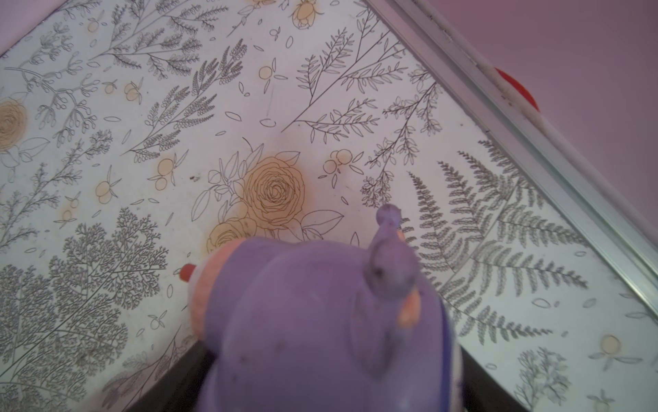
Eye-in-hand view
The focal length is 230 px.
Between pixel (138, 178) and pixel (522, 333), the one that lies farther from the camera is pixel (138, 178).
Comparing pixel (339, 223) with pixel (189, 389), the nearer to the camera is pixel (189, 389).
Along the camera's viewing axis, pixel (350, 67) is 15.3 centimeters out.
Pixel (527, 343) sits 12.0 centimeters from the camera.
Straight-line distance, pixel (350, 67) to pixel (522, 333): 17.4 centimeters.
The distance between the lens and pixel (165, 263) is 14.9 centimeters.
